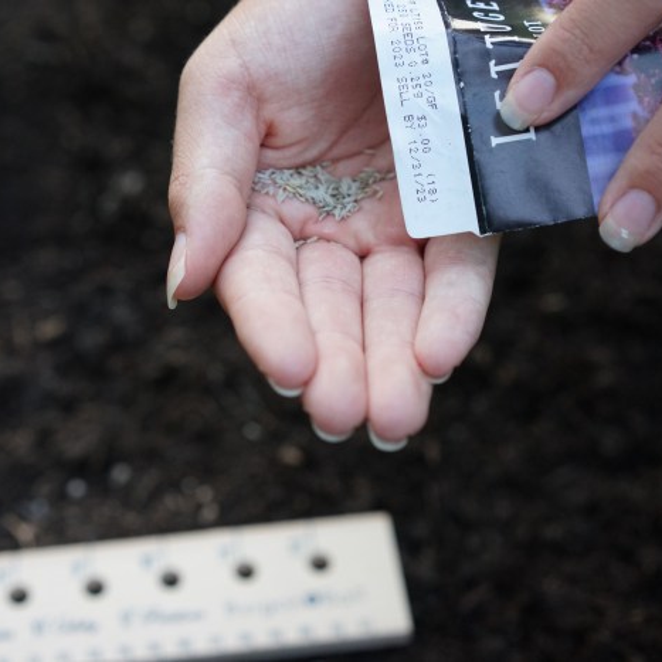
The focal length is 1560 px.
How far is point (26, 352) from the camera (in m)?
0.549
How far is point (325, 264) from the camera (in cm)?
42.0
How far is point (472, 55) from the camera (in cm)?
42.5
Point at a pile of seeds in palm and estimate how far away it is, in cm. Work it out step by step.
Position in the image: (321, 187)
Edges: (253, 183), (382, 192)
Size in pixels = sqrt((382 - 253)^2 + (192 - 183)^2) = 129 px
Actual size ≈ 3.7 cm
Distance = focal length * actual size / size in pixels = 1560 * 3.7 / 129 = 44.7 cm
